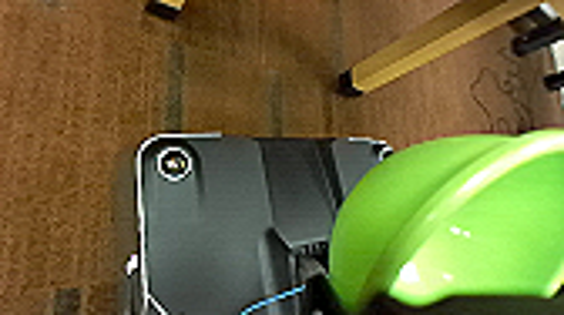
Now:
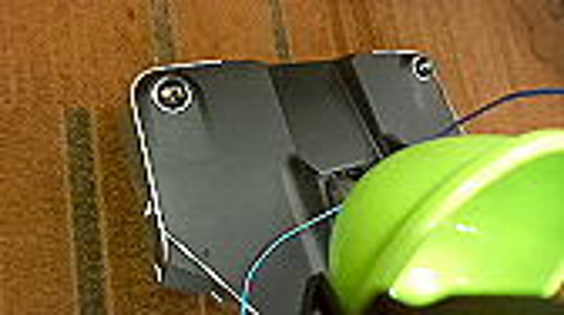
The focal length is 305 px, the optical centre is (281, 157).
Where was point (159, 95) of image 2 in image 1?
[162, 163]
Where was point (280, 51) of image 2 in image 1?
[268, 113]
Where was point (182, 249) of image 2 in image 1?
[161, 312]
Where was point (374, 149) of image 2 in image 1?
hidden
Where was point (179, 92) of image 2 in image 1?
[181, 161]
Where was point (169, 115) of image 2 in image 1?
[169, 182]
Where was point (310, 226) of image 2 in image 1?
[277, 300]
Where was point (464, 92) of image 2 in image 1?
hidden
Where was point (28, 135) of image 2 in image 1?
[14, 163]
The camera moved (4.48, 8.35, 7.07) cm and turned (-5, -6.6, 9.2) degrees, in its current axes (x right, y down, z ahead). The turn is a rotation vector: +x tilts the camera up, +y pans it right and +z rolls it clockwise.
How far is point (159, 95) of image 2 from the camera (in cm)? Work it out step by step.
Same point in image 1: (162, 163)
Lens distortion: small
Corrected for the turn = (162, 163) rotated by (5, 6.6, -9.2) degrees = (201, 152)
Parallax in y = 152 − 95 = 57 px
Pixels from centre = 152 − 157 = -5 px
Depth = (focal length × move down − pixels from centre × move ahead) / parallax = (305 × 8.35 − (-5) × 7.07) / 57 = (2546.75 − (-35.35)) / 57 = 2582.1 / 57 = 45.3 cm
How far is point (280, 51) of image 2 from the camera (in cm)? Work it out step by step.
Same point in image 1: (268, 113)
Lens distortion: small
Corrected for the turn = (268, 113) rotated by (5, 6.6, -9.2) degrees = (294, 85)
Parallax in y = 85 − 51 = 34 px
Pixels from centre = 85 − 157 = -72 px
Depth = (focal length × move down − pixels from centre × move ahead) / parallax = (305 × 8.35 − (-72) × 7.07) / 34 = (2546.75 − (-509.04)) / 34 = 3055.79 / 34 = 89.9 cm
